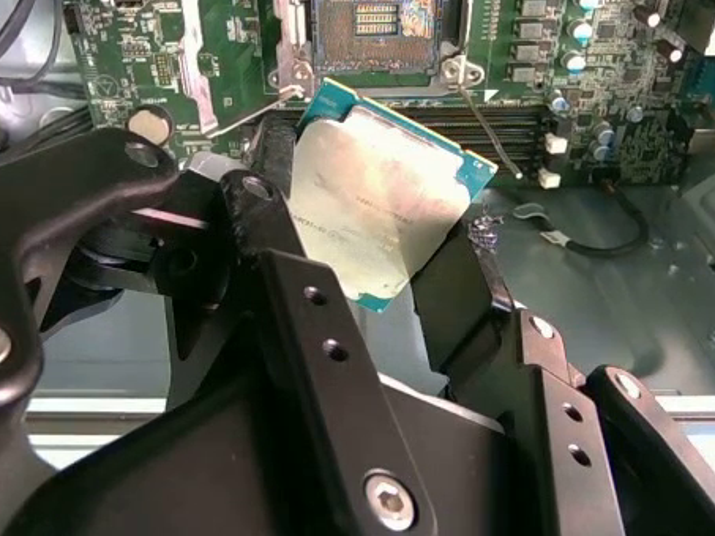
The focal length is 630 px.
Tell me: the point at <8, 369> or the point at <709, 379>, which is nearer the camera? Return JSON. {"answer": "point at <8, 369>"}
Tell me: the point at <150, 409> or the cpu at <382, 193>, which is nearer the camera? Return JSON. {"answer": "cpu at <382, 193>"}
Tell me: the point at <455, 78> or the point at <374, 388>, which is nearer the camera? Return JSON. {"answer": "point at <374, 388>"}
